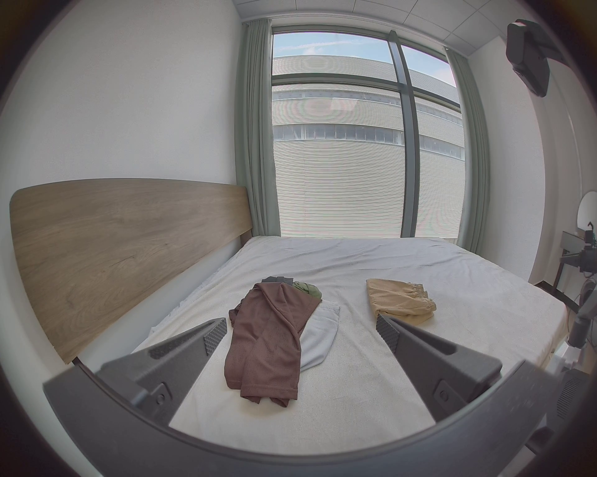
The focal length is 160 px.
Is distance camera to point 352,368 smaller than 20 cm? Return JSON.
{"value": false}
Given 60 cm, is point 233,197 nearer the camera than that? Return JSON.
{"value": false}
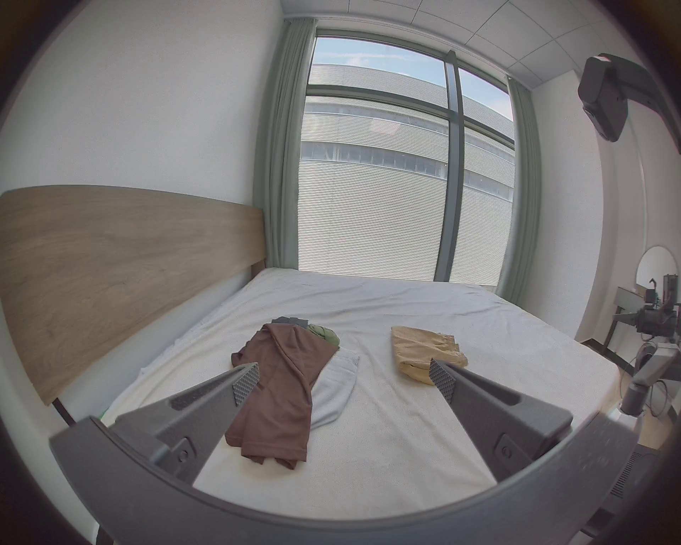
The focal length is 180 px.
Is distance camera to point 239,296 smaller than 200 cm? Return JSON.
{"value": true}
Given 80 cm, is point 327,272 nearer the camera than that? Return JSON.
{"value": false}
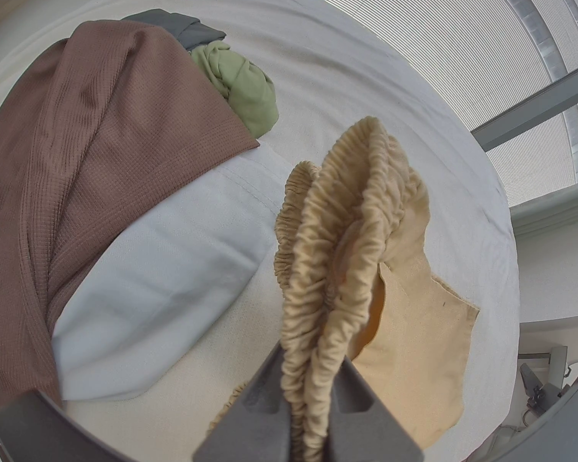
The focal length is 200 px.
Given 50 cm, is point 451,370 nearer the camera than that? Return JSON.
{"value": true}
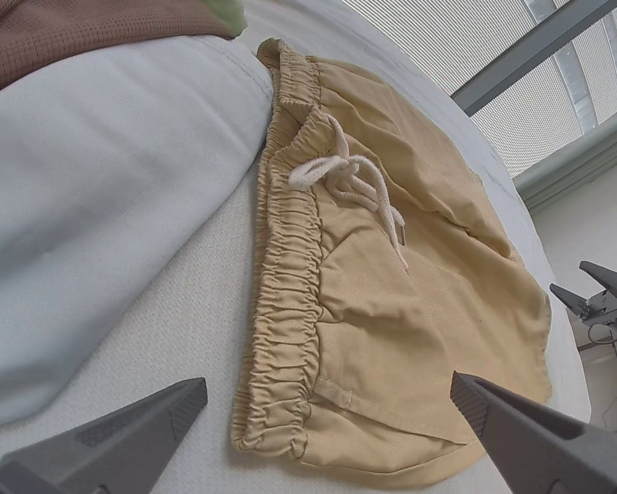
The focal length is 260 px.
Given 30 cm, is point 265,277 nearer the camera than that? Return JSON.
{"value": true}
